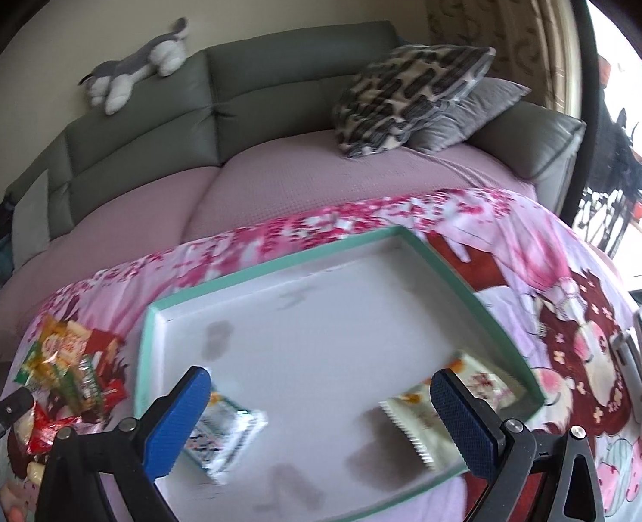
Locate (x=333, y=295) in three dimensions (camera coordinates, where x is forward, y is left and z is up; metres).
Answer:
(0.254, -0.012, -0.033)

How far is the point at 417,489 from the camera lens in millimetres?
108

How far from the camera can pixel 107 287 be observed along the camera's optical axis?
32.0cm

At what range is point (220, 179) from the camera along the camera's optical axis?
2.052 feet

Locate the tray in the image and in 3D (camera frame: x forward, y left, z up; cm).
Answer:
(271, 271), at (26.8, 5.1, -1.1)

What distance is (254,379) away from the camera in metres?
0.194

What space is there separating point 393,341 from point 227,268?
211mm

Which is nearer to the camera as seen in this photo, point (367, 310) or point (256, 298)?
point (367, 310)

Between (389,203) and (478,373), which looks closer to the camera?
(478,373)

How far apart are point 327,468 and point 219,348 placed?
143mm

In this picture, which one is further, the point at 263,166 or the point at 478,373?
the point at 263,166

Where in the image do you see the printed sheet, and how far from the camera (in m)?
[529, 254], 0.260 m

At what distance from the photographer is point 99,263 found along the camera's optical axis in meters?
0.432

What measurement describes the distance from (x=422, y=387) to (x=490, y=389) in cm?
5.0

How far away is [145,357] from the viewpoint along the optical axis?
0.193 m

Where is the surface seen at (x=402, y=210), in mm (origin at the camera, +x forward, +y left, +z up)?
(363, -116, 73)

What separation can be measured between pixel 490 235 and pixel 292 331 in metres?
0.279

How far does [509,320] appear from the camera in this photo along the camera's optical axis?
0.657ft

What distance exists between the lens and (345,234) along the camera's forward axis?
0.331 m
